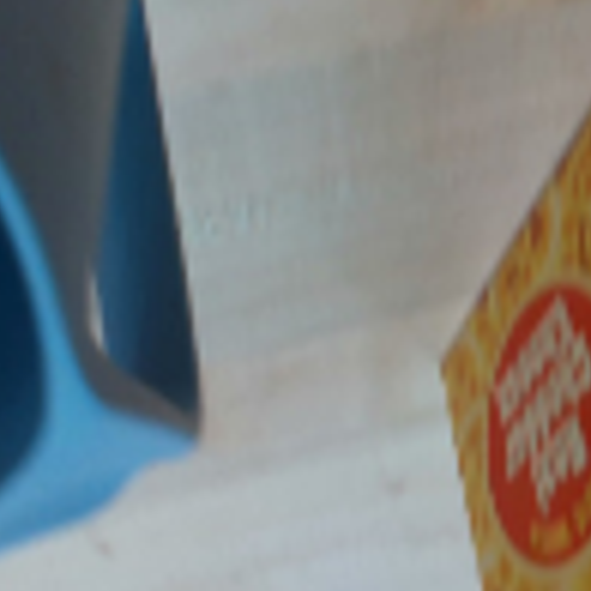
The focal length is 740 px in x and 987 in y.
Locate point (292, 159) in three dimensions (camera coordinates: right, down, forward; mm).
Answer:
(-1, -25, 183)

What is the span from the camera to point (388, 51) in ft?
0.552

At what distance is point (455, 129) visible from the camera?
0.181 meters

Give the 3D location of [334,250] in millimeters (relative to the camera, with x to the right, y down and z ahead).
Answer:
(11, -9, 200)

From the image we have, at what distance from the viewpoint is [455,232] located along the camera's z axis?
0.200 m

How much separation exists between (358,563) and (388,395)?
78 mm

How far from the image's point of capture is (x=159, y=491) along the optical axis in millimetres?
256

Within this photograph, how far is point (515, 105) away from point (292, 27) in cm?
5.7

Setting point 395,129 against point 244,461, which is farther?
point 244,461

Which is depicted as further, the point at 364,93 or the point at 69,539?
the point at 69,539

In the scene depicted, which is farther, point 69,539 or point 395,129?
point 69,539

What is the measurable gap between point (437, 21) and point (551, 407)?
74mm

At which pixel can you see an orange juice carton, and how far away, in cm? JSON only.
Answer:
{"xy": [587, 382], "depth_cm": 16.9}

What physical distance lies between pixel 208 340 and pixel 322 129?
6.4 centimetres

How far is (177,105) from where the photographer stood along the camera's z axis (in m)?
0.172

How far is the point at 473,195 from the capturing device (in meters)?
0.193

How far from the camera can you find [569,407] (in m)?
0.174

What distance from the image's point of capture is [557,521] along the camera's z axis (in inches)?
6.84
